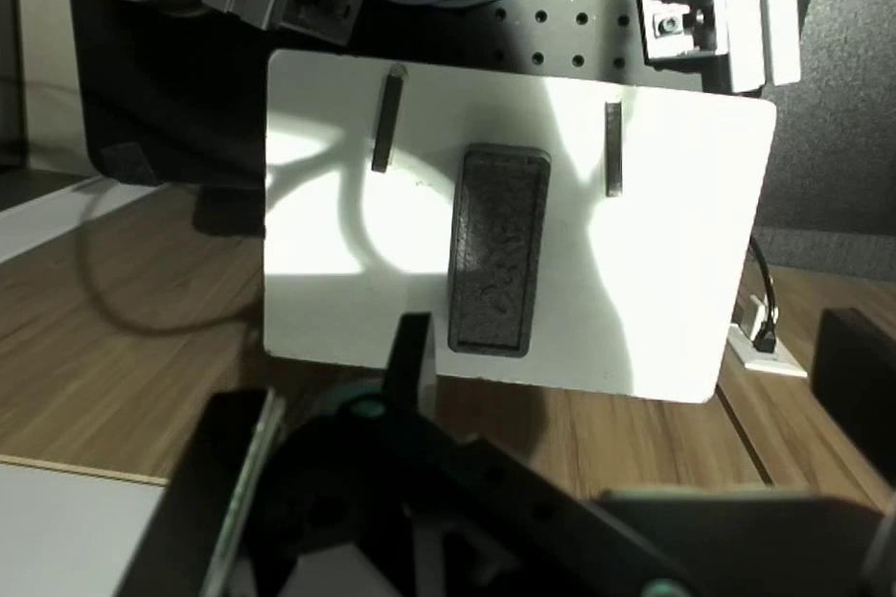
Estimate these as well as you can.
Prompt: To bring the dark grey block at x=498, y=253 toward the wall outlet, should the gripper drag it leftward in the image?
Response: no

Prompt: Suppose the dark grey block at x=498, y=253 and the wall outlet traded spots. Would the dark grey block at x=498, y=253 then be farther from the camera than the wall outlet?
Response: yes

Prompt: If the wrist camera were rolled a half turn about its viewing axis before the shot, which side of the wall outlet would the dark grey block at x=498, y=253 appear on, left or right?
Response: right

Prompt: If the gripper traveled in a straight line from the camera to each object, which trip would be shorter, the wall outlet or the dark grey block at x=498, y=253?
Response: the dark grey block

